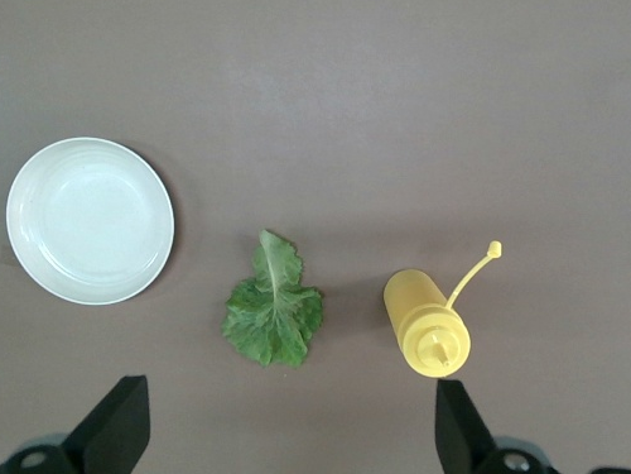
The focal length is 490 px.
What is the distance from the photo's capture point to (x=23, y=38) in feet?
1.868

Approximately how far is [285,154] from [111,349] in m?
0.331

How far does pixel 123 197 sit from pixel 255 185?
0.525 ft

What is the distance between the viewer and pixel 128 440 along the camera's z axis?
0.457 feet

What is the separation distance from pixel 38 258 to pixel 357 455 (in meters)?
0.469

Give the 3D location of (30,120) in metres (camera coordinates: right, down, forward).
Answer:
(-0.341, -0.140, 0.585)

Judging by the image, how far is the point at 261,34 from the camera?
0.556 metres

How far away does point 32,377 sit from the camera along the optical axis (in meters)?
0.642

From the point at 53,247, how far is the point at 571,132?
0.637 meters

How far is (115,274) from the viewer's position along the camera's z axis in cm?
60.5

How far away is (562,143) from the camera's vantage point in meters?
0.562

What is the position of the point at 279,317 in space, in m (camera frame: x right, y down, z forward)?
(-0.043, 0.096, 0.594)

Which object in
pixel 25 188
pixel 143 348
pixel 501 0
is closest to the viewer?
pixel 501 0

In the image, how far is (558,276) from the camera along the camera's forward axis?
59.0 cm

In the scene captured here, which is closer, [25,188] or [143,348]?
[25,188]

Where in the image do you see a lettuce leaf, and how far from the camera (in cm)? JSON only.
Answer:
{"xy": [273, 320], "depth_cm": 59.6}

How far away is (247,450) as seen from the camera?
0.648m

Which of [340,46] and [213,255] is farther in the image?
[213,255]

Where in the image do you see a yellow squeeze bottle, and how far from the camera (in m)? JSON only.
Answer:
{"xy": [425, 335], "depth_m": 0.434}
